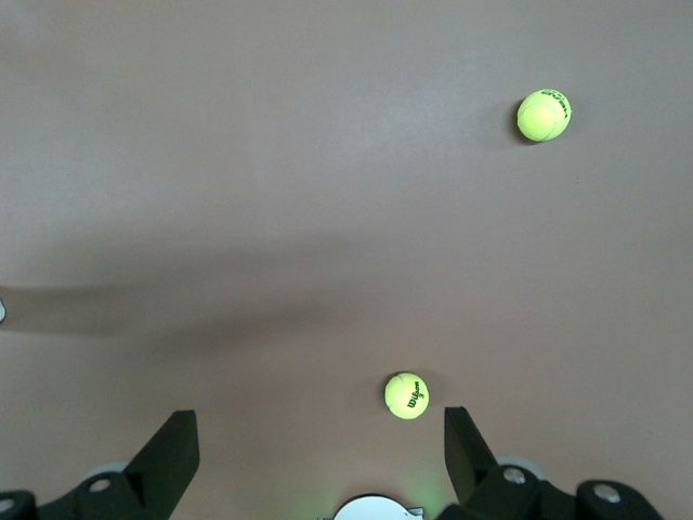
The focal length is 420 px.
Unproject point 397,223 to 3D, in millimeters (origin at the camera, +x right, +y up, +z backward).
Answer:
(74, 57, -634)

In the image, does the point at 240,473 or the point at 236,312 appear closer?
the point at 236,312

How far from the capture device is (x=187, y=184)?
0.62 metres

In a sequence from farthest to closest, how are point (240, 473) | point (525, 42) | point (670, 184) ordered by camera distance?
point (240, 473) → point (670, 184) → point (525, 42)

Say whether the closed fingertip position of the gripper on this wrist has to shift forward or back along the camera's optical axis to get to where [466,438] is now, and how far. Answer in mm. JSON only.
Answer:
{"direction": "back", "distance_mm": 39}

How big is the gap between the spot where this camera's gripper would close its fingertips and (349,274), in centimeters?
49.0

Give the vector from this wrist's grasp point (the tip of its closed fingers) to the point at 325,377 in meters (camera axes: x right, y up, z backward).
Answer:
(-0.028, -0.131, -0.526)

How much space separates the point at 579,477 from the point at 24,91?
107.9cm

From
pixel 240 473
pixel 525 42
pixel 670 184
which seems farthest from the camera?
pixel 240 473

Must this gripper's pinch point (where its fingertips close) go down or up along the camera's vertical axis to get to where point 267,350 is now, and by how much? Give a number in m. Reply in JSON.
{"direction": "down", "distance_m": 0.084}

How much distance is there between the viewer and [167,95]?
23.52 inches

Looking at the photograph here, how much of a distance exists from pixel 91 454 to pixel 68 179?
0.47 meters

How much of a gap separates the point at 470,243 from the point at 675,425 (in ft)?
1.58

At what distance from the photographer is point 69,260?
2.133ft

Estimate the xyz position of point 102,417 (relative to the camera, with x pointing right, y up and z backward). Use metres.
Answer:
(-0.422, -0.266, -0.709)

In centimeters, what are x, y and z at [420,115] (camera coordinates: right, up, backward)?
(10.3, 21.0, -60.0)

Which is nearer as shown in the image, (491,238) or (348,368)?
(491,238)

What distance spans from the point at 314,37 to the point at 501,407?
646 mm

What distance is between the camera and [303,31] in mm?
578

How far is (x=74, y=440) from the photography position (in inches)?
28.30

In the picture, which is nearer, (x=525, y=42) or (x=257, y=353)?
(x=525, y=42)

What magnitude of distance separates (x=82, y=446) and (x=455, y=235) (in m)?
0.73

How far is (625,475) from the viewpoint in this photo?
2.383 ft

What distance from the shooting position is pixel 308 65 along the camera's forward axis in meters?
0.59

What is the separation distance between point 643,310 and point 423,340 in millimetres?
352

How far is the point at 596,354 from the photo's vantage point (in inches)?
26.68

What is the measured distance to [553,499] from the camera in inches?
4.00
